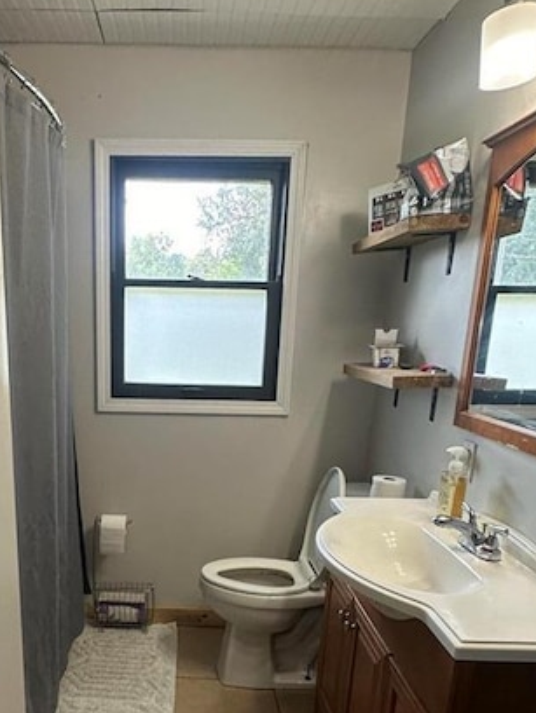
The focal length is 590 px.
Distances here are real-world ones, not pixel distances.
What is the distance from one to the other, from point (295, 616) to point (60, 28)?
241 centimetres

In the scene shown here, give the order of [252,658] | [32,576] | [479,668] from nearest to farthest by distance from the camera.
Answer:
[479,668] → [32,576] → [252,658]

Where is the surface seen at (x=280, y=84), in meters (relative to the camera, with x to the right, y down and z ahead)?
(0.01, -1.02, 2.67)

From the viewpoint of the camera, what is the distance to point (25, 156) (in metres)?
1.76

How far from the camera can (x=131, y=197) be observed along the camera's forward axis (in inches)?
104

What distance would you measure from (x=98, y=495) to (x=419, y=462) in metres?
1.40

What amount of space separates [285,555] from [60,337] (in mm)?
1447

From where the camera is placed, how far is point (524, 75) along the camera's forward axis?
5.72 feet

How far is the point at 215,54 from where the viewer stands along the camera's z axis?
8.62ft

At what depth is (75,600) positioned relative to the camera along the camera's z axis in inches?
91.7

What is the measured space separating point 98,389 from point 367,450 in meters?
1.23

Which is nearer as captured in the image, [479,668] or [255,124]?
[479,668]

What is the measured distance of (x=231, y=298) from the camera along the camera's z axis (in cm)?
273

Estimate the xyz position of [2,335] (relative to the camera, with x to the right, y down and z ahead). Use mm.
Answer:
(-497, -35, 1065)

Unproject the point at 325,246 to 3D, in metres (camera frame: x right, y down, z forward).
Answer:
(0.21, -0.41, 2.70)

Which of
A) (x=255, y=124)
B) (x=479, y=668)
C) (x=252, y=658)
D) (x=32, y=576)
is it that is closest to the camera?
(x=479, y=668)

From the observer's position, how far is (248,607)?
2.14m

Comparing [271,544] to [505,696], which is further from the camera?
[271,544]

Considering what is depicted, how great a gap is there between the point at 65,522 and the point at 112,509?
456mm

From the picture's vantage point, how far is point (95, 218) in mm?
2572

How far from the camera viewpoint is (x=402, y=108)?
271cm

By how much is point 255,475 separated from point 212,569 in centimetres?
51

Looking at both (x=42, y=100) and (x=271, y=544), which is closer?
(x=42, y=100)
